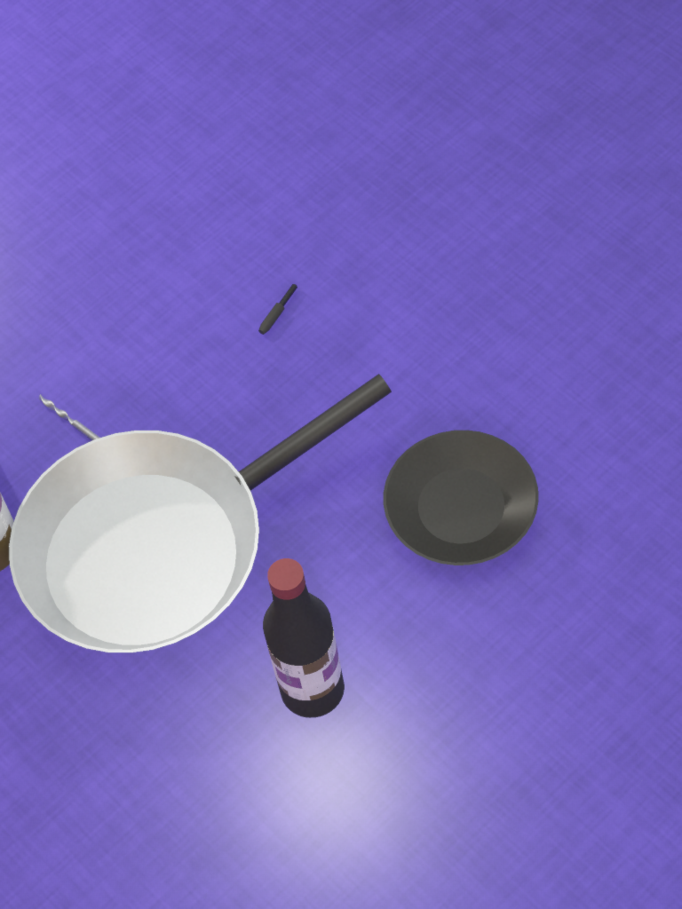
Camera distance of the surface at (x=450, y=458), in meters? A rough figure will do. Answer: 2.0 m
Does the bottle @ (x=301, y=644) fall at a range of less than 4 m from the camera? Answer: yes
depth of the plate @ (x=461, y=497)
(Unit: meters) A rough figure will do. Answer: 1.9 m
